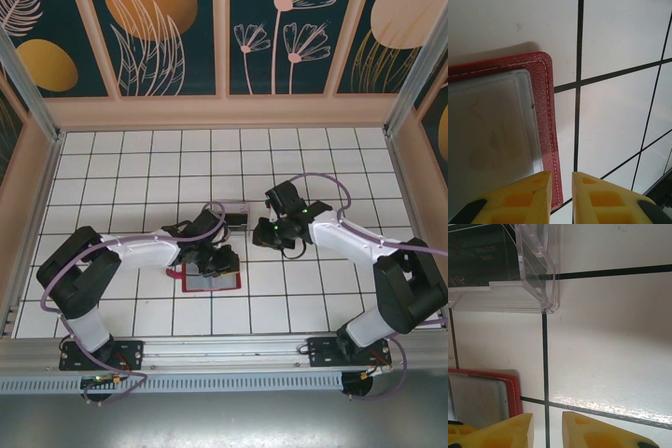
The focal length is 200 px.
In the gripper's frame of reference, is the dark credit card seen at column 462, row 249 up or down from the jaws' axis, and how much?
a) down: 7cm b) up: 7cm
b)
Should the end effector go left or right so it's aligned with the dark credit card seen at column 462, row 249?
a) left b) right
a)
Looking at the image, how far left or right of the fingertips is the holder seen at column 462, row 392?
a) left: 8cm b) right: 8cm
a)
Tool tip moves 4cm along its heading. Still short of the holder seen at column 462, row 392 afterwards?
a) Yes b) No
a)
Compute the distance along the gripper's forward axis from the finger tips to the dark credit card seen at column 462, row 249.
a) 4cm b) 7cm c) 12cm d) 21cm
b)
